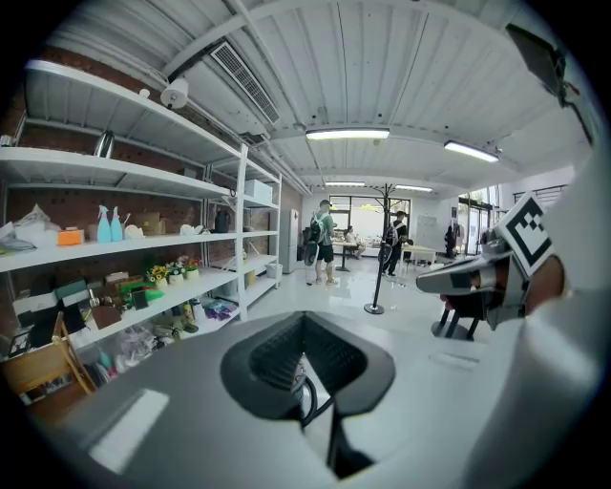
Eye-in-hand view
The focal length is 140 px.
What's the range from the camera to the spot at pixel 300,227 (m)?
5.92 m.
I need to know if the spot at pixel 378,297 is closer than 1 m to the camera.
No.
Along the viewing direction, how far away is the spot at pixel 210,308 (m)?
1.21 m.
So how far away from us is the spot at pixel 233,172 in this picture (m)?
1.74 m.
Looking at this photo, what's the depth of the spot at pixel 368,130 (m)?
1.50 m.
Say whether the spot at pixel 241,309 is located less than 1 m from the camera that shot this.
No.
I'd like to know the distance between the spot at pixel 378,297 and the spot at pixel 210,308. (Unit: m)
2.36 m.
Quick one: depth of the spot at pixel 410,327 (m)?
1.35 m.
